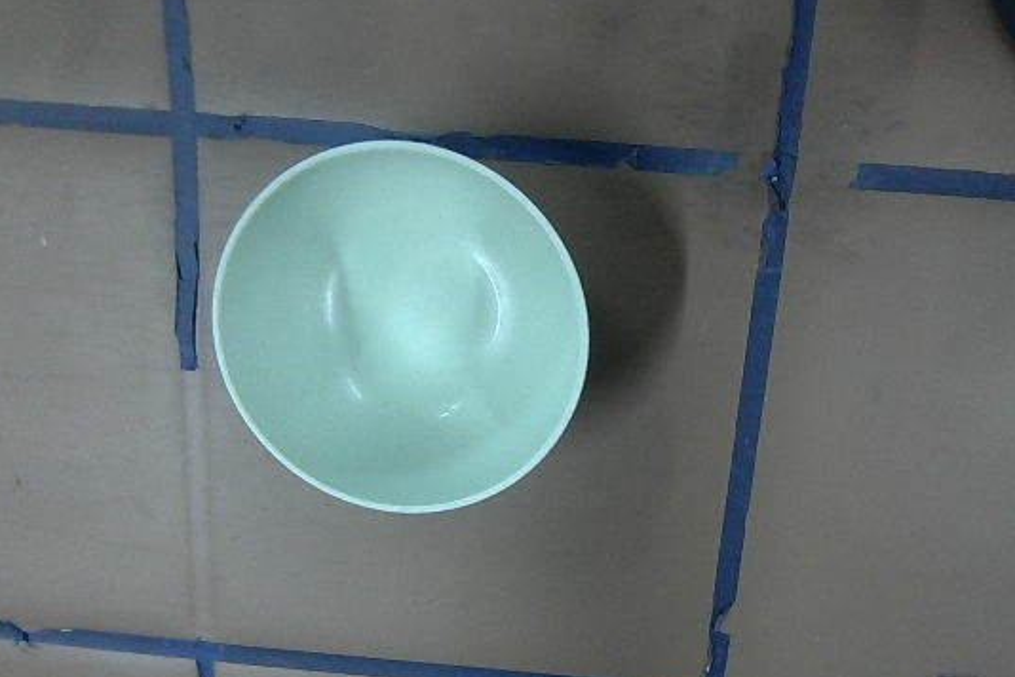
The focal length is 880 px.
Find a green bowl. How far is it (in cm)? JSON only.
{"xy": [398, 320], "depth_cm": 35.8}
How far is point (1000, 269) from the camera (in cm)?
34.4
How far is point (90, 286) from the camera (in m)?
0.364
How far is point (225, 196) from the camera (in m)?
0.353
